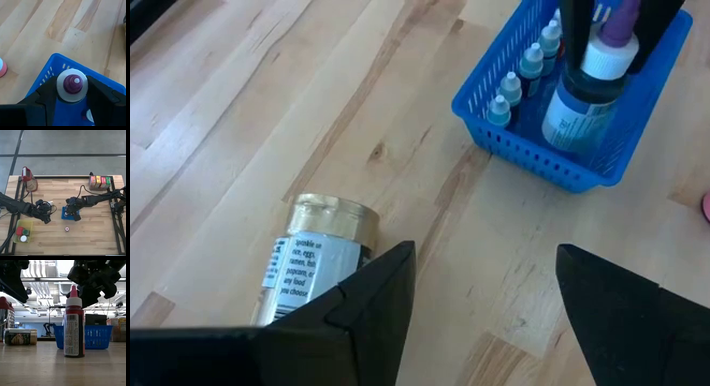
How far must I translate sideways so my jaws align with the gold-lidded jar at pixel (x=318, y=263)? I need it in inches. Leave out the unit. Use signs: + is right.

-3

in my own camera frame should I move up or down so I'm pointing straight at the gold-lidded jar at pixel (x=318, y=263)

down

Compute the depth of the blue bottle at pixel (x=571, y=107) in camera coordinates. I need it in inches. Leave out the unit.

8

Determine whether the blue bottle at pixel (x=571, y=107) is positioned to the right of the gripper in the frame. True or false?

true

